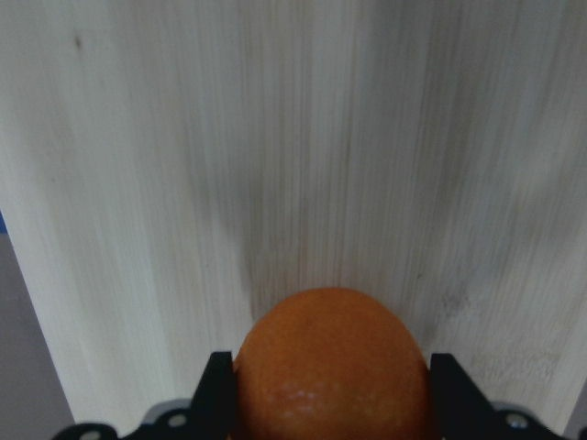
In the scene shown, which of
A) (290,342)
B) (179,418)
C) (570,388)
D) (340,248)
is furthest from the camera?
(570,388)

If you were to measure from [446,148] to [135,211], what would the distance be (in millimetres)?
112

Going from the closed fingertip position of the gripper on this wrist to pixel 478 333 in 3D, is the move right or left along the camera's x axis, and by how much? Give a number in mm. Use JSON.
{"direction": "right", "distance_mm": 64}

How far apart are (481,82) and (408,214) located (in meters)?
0.049

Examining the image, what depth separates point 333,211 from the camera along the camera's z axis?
0.154 meters

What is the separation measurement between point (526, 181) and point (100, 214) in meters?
0.153

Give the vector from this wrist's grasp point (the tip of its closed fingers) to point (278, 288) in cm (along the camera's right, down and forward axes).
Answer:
(-1.9, -3.1, 1.0)

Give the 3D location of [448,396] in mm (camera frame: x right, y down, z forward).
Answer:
(47, 54, 130)

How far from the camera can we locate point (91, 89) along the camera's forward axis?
0.137 m

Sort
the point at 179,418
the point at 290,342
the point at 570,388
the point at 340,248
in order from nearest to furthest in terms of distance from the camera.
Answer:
the point at 179,418, the point at 290,342, the point at 340,248, the point at 570,388

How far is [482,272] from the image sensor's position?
16.4cm

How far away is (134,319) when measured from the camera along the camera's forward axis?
0.591ft

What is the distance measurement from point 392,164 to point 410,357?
0.064 metres

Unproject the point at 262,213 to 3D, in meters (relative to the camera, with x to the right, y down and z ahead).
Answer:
(-0.012, -0.003, 0.155)

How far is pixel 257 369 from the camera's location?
13.2 centimetres

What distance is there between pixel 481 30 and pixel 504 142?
0.121 ft

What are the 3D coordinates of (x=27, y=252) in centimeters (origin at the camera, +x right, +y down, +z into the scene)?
(-10.6, 1.2, 16.7)

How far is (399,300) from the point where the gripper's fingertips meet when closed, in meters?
0.041

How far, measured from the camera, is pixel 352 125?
14.0 centimetres

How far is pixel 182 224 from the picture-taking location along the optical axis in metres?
0.159

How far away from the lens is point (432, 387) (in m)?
0.140

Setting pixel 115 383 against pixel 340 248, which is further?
pixel 115 383

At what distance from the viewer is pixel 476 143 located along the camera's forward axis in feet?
0.463

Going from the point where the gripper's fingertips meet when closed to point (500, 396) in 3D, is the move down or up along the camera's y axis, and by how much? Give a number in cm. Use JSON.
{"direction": "down", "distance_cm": 2.3}

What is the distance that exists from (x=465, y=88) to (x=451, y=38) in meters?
0.016

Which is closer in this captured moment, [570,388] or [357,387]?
[357,387]

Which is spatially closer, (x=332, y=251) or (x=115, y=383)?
(x=332, y=251)
